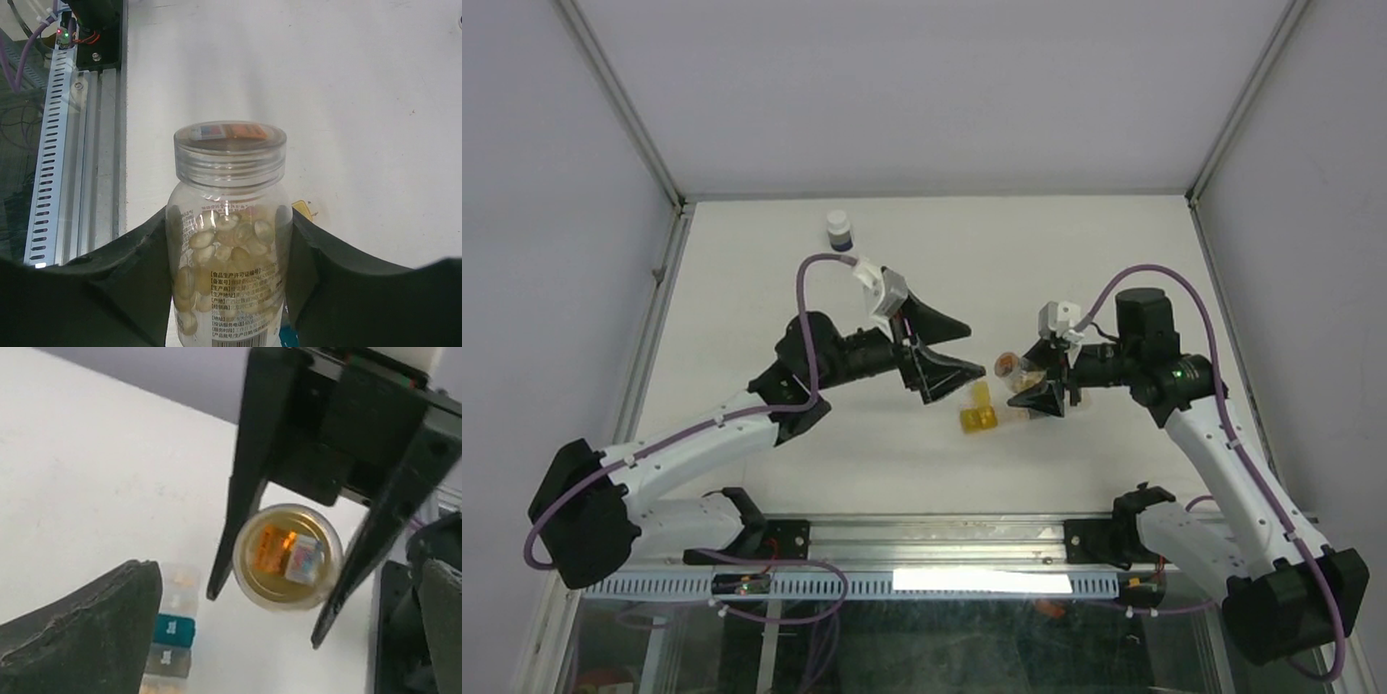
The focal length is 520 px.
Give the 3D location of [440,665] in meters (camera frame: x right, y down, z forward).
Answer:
(0.051, 0.036, 0.122)

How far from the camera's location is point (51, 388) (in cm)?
67.1

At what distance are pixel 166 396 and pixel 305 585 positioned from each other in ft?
2.028

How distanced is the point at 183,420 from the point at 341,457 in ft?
1.536

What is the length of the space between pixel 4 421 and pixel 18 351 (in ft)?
0.512

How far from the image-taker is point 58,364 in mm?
711

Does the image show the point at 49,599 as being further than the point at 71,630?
Yes

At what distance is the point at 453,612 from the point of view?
11.1cm

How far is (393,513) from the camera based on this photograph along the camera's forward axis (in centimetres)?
22.3

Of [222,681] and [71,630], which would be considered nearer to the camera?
[71,630]

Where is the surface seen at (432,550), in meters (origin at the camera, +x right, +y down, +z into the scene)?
(0.176, 0.026, 0.434)

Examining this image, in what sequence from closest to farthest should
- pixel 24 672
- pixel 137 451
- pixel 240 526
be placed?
pixel 24 672 < pixel 240 526 < pixel 137 451

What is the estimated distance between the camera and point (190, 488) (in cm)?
60.4

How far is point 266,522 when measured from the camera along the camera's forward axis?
0.203m

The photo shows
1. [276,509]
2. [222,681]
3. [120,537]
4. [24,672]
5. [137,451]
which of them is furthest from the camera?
[137,451]

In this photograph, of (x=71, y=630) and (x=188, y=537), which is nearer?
(x=71, y=630)

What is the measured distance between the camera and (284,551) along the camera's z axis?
0.658 feet

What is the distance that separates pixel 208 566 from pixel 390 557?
0.226 m

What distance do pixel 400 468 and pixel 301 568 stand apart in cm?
6.2

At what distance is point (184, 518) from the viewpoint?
567 millimetres

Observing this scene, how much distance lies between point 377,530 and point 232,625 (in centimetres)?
28.2

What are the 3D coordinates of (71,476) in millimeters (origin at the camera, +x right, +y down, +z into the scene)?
(-170, -48, 572)

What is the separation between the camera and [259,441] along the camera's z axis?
23.0cm
